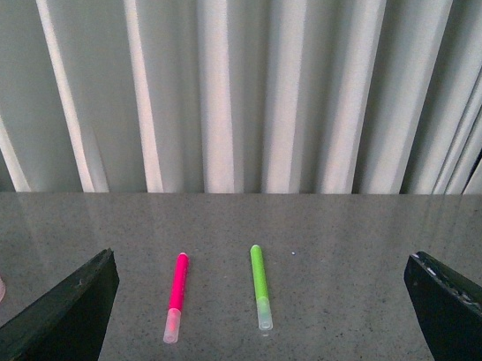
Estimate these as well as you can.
So is the pink pen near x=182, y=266 left of the fingers, or right of them?
Answer: Confirmed: left.
The pink pen: still ahead of the fingertips after they advance 20 in in the direction they face? (Y/N)
Answer: N
From what the wrist cam shows, up or down to be dead-on the pink pen?
Answer: Down, in the camera frame.
